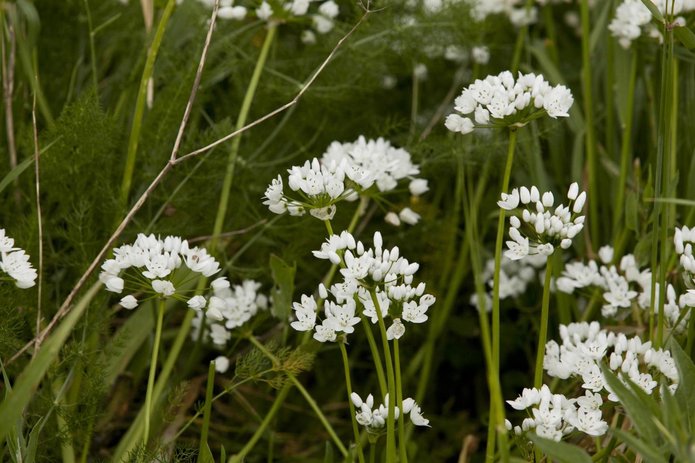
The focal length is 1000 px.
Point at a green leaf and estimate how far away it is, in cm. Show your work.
Position in the image: (633, 407)
Edges: (603, 364), (656, 440)
Span in pixels = √((656 - 603)² + (440 - 364)²) = 93 px
Physical span ≈ 3.1 cm
Distance from the camera = focal length · physical span / span in pixels = 1000 · 3.1 / 93 = 33.3 cm
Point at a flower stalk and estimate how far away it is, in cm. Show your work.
Position in the image: (153, 370)
Edges: (144, 443), (162, 298)
Span in pixels = √((162 - 144)² + (443 - 298)²) = 146 px
Physical span ≈ 5.5 cm
Distance from the camera = focal length · physical span / span in pixels = 1000 · 5.5 / 146 = 37.7 cm
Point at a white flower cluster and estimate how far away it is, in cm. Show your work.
Position in the image: (359, 287)
Edges: (294, 304), (423, 282)
Span in pixels = √((423 - 294)² + (304 - 282)²) = 131 px
Physical span ≈ 4.8 cm
Distance from the camera = focal length · physical span / span in pixels = 1000 · 4.8 / 131 = 36.6 cm
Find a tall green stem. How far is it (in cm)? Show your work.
Position in the image: (498, 258)
Edges: (494, 372), (511, 129)
Span in pixels = √((511 - 494)² + (372 - 129)²) = 244 px
Physical span ≈ 9.1 cm
Distance from the camera = focal length · physical span / span in pixels = 1000 · 9.1 / 244 = 37.3 cm
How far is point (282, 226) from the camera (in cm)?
50.7
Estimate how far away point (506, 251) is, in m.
0.372
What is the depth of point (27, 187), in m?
0.494
